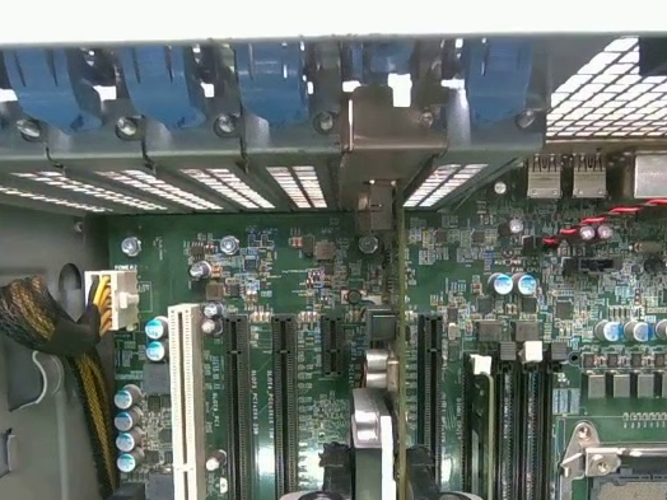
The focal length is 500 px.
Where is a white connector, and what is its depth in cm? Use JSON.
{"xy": [185, 406], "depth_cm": 20.6}
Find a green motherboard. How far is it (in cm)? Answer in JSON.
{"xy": [312, 271], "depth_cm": 21.3}
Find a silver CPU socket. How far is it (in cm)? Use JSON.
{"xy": [648, 482], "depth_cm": 21.5}
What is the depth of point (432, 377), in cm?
21.2
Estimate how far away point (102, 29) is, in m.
0.06
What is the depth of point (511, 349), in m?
0.20
